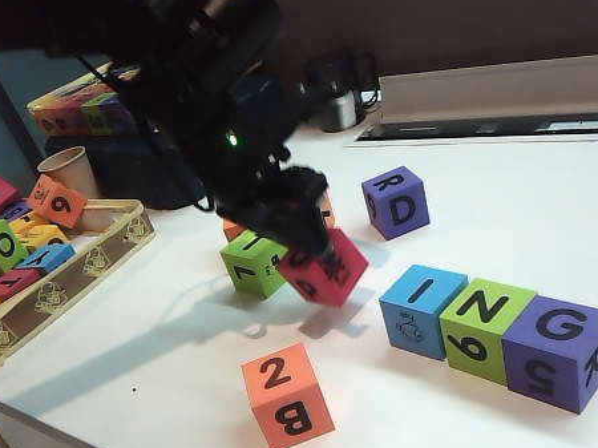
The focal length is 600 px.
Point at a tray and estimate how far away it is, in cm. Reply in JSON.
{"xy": [53, 294], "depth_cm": 71.2}
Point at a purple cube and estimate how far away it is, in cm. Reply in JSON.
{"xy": [558, 351], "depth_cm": 37.7}
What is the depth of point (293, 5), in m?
0.926
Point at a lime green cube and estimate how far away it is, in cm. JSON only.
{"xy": [487, 329], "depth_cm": 41.1}
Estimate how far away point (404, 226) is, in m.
0.629
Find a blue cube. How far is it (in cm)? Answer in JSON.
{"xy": [421, 309], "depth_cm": 44.7}
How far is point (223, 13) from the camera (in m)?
0.393
